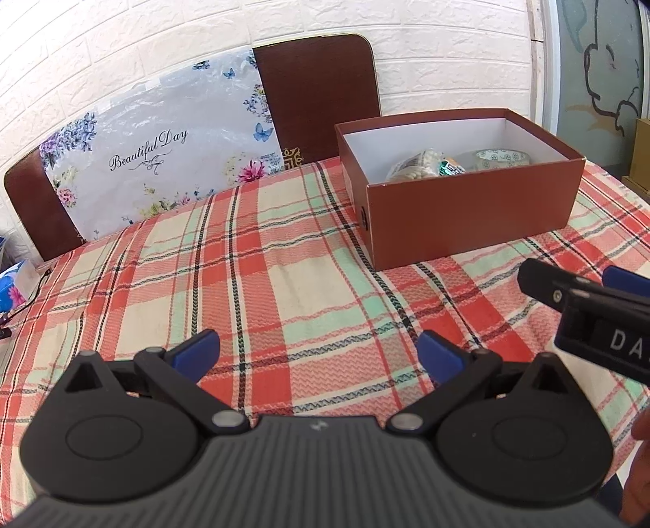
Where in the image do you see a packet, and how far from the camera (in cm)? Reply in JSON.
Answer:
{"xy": [414, 168], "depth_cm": 32.4}

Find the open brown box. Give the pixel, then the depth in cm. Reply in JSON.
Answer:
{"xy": [467, 219], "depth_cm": 27.1}

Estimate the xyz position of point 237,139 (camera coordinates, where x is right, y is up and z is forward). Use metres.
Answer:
(-0.140, 0.216, 0.493)

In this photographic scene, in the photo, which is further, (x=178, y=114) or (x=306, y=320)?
(x=178, y=114)

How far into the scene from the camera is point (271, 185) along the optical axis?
1.609 ft

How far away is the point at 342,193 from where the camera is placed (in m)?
0.434

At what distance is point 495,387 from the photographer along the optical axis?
79 mm

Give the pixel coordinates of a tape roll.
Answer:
[501,157]

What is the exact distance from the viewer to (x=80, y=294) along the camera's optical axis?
36.9cm

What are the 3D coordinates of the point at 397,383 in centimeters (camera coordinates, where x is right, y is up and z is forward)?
(6.1, -9.1, 21.0)

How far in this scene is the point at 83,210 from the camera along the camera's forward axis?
18.91 inches

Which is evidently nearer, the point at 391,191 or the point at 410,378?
the point at 410,378

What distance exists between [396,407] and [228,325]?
17.3cm

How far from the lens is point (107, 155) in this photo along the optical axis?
1.435 feet

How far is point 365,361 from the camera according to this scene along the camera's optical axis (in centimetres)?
23.0

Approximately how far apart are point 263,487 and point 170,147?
550 millimetres

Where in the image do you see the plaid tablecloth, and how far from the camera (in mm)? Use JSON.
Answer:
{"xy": [264, 275], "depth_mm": 330}

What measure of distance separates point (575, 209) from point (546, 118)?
47.0cm

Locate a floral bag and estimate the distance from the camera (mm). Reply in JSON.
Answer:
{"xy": [162, 150], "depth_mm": 466}

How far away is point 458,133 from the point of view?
0.382m

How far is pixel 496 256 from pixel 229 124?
45.6 cm

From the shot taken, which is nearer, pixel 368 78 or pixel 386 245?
pixel 386 245
